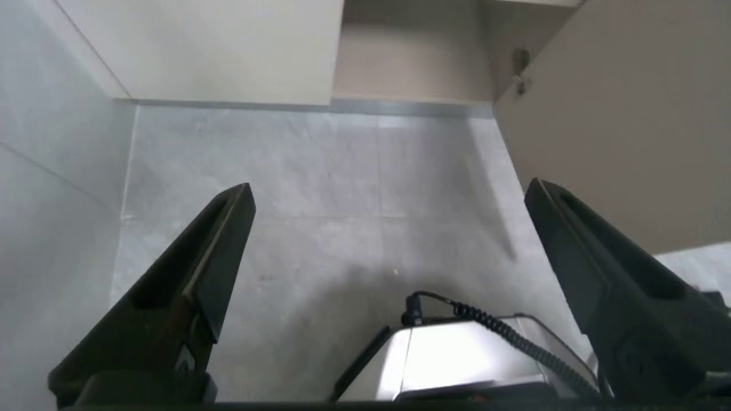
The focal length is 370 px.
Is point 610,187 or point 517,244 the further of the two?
point 517,244

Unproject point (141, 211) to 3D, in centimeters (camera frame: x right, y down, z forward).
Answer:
(-44.2, 0.5, 74.3)

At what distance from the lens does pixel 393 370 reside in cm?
52.4

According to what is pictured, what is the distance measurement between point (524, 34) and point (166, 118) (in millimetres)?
746

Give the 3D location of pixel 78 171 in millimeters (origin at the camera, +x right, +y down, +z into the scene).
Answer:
(-457, -60, 598)

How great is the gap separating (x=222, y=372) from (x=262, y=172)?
405mm

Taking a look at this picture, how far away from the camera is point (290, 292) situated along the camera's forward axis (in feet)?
2.49

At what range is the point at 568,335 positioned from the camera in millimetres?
840

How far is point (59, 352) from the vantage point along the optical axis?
0.55 m

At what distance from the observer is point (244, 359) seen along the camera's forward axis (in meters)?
0.71

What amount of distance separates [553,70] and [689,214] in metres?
0.31

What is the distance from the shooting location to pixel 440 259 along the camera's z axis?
83.2cm

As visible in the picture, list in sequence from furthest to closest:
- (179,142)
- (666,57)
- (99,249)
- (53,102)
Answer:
(179,142) > (99,249) > (53,102) > (666,57)

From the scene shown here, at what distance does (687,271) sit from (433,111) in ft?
2.48

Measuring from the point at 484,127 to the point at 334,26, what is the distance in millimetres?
526

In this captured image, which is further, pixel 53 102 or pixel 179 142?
pixel 179 142

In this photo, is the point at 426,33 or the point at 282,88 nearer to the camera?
the point at 282,88

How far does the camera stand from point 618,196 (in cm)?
56.4

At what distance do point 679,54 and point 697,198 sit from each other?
0.18 metres

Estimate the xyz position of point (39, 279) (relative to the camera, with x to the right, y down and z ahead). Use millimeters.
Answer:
(-444, 96, 511)

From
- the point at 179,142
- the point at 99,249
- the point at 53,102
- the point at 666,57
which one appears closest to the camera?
the point at 666,57

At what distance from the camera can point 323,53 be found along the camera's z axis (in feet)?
2.03

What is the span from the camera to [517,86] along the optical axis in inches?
28.79
